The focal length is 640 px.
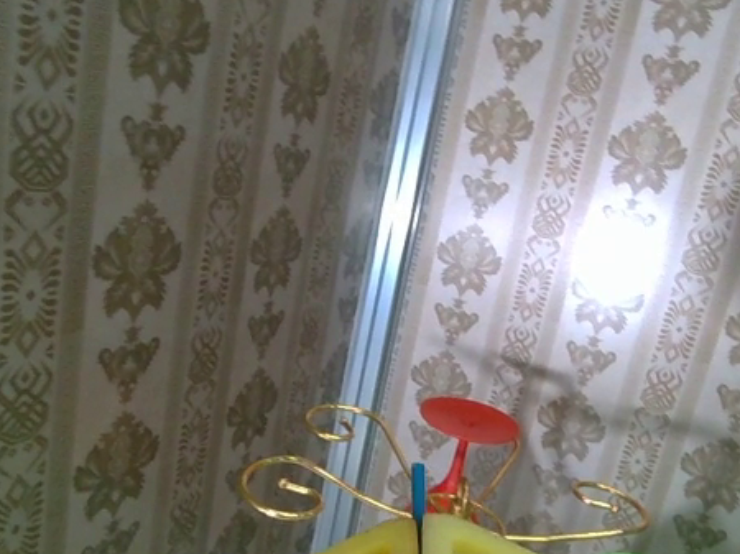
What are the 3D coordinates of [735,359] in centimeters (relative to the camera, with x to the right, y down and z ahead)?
(33.0, 7.4, 55.1)

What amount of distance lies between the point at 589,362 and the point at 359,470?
0.910 feet

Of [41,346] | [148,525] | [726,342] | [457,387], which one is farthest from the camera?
[457,387]

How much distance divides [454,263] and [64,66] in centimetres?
42.3

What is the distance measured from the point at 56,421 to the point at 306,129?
276 mm

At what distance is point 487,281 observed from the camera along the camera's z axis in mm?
648

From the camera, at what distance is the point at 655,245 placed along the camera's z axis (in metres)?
0.57

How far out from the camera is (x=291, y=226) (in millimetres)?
528

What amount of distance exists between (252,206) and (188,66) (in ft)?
0.38

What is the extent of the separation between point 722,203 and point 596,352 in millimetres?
176

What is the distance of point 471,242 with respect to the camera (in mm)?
653

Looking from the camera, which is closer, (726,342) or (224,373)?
(224,373)

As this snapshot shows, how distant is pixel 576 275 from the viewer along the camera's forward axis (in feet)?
2.00

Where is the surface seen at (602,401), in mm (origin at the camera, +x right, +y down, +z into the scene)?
(228, 122, 607)

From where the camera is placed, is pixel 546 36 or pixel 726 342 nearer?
pixel 726 342

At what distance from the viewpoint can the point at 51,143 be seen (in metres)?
0.32

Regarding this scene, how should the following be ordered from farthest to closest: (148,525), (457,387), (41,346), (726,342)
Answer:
(457,387) → (726,342) → (148,525) → (41,346)

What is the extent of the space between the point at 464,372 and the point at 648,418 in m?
0.19

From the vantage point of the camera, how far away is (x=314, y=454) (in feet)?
2.20

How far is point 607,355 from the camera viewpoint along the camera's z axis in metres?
0.60

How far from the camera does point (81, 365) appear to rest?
1.218 feet

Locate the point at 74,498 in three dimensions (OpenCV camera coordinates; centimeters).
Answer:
(-17.8, 13.5, 38.9)
